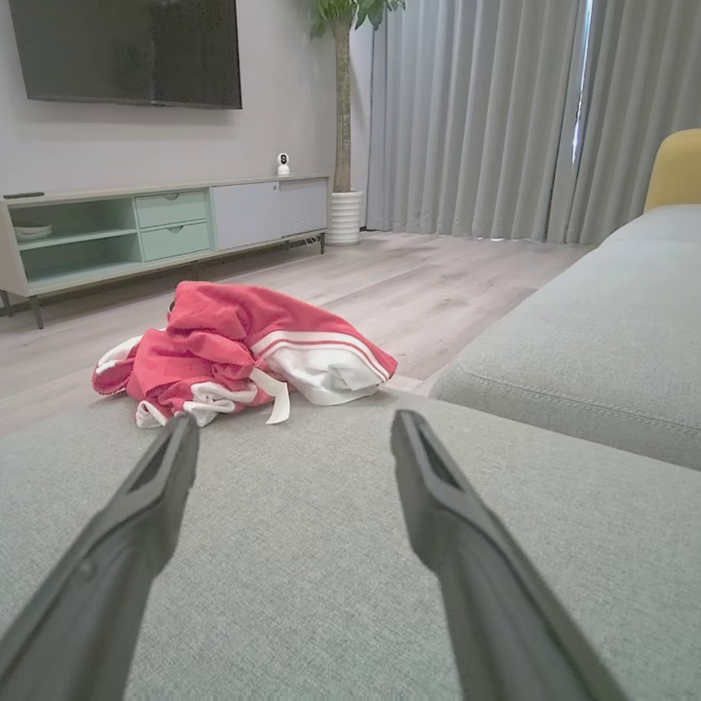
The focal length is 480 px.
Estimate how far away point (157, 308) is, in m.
2.203
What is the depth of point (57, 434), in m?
0.432
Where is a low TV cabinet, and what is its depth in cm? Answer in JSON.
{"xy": [150, 228], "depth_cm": 223.1}
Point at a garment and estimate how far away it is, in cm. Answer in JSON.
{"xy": [238, 351], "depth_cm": 40.5}
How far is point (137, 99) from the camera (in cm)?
228.5
